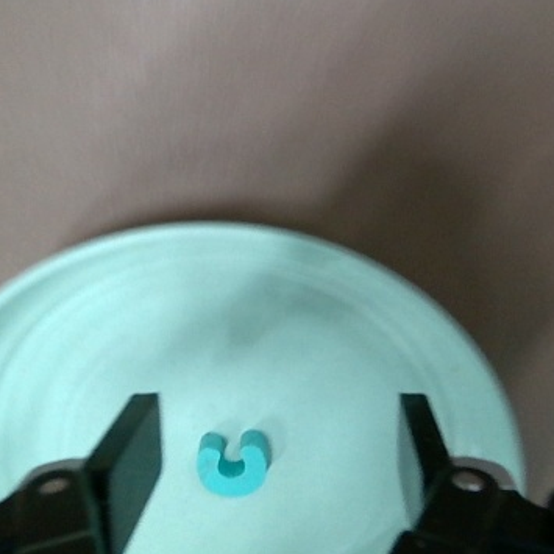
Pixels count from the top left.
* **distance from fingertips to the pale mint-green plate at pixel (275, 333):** 37 mm
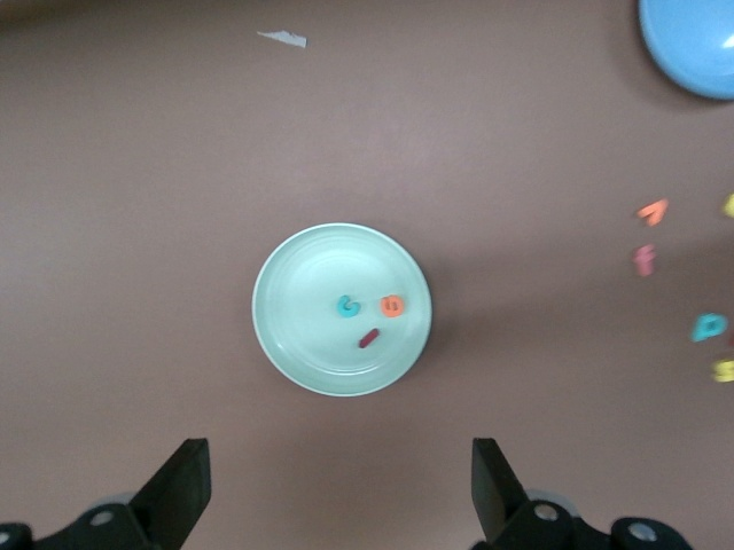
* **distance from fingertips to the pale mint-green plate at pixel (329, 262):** 350 mm
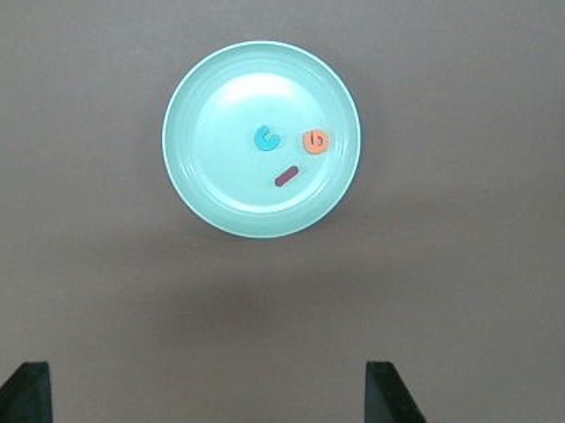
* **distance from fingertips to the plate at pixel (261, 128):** 399 mm
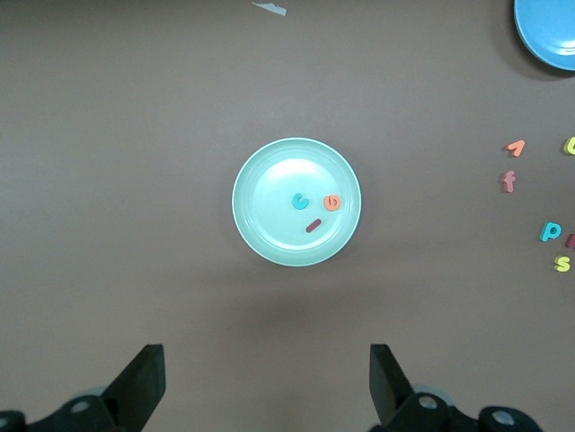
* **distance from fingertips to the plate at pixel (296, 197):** 397 mm
